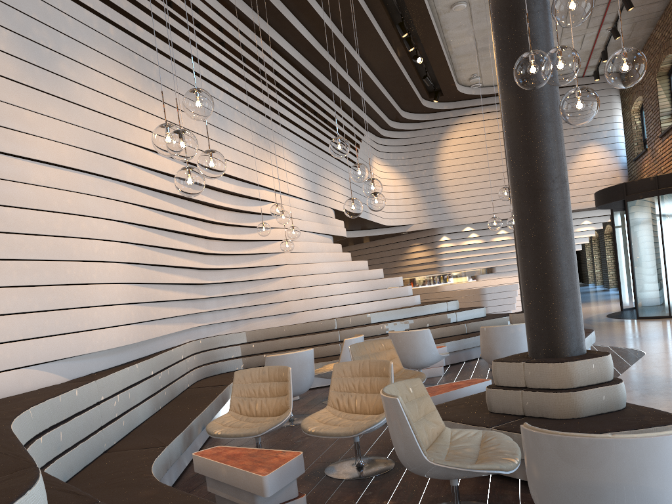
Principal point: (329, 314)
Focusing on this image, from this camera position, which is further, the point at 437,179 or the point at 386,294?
the point at 437,179

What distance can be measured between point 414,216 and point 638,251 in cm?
599

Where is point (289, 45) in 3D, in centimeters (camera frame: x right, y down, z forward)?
(-64, -437, 939)

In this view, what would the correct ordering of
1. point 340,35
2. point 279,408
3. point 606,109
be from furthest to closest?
point 606,109
point 340,35
point 279,408

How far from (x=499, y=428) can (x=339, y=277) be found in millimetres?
5961

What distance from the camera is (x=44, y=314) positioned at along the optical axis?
4.07 metres

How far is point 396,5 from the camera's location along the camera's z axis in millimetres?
9974

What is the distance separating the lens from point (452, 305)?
9994 millimetres

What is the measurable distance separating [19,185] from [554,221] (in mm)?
3626

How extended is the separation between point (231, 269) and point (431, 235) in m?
9.48

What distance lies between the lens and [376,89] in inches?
499

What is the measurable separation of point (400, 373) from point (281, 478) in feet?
9.50

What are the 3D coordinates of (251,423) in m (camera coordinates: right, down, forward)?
(-0.63, 0.88, 4.68)

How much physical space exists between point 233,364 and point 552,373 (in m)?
5.24

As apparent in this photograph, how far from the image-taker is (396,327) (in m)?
9.15

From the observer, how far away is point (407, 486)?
150 inches

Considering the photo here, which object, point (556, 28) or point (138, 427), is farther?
point (138, 427)

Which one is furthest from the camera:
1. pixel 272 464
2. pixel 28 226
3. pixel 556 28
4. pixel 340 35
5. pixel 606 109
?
pixel 606 109

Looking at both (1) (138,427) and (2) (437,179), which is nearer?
(1) (138,427)

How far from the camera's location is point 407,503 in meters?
3.52

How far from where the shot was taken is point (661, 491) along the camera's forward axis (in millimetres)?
1869

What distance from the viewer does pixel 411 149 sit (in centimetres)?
1587

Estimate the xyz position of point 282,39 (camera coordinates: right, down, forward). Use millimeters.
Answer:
(-737, -4342, 9117)
